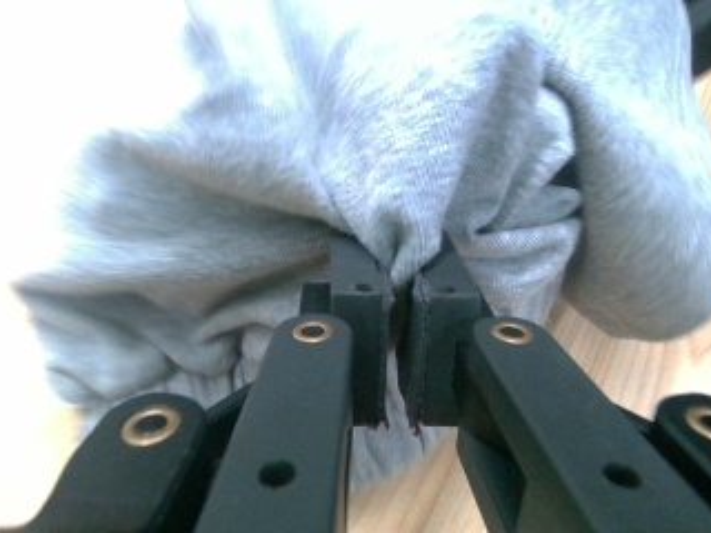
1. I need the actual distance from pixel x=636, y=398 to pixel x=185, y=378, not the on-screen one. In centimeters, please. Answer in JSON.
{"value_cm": 15.3}
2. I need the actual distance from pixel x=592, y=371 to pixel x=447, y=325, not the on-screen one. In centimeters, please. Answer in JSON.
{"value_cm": 11.6}
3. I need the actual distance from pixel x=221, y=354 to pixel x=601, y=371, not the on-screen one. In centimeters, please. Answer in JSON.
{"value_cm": 13.3}
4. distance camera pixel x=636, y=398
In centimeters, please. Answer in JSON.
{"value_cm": 16.9}
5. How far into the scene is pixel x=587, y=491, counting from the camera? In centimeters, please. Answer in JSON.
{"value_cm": 4.7}
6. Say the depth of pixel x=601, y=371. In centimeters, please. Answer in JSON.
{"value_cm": 17.4}
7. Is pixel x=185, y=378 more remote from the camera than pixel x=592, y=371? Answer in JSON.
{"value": false}
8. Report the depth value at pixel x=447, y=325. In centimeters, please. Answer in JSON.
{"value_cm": 8.5}
